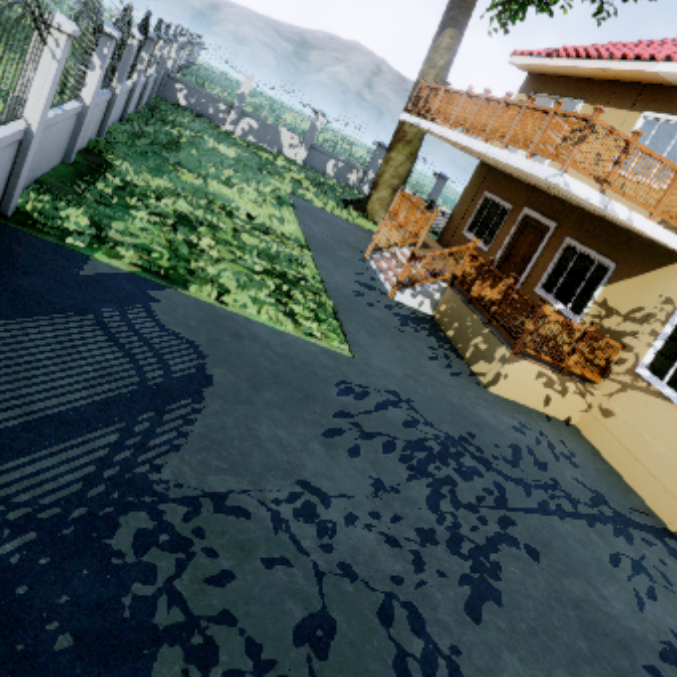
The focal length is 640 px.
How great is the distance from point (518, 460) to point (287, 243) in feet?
24.4

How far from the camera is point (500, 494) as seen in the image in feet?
25.5

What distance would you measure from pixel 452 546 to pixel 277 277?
257 inches

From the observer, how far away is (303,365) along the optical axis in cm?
846

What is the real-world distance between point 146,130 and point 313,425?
13.4 m

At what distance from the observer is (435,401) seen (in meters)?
9.59

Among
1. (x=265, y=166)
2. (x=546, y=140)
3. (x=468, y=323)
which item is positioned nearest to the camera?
(x=546, y=140)

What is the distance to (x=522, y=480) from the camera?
8.46 m

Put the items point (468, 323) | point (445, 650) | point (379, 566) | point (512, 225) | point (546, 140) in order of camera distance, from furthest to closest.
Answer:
point (512, 225), point (468, 323), point (546, 140), point (379, 566), point (445, 650)

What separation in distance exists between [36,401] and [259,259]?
7.15 meters

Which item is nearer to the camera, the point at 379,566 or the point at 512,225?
the point at 379,566

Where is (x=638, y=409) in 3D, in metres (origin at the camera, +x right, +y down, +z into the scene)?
(5.06, 1.17, 10.73)

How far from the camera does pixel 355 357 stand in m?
9.66

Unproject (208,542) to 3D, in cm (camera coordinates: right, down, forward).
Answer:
(-95, 148, 474)

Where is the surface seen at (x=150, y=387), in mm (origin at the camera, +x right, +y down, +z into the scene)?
(-1825, 459, 6235)

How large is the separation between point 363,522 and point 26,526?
2.87 metres

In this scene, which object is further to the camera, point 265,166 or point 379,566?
point 265,166

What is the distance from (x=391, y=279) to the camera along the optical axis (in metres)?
15.1

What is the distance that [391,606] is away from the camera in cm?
506

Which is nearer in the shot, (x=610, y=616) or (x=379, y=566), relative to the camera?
(x=379, y=566)

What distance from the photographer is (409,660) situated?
4.64 metres

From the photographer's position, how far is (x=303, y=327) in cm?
962

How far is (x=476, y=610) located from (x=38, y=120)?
735 cm
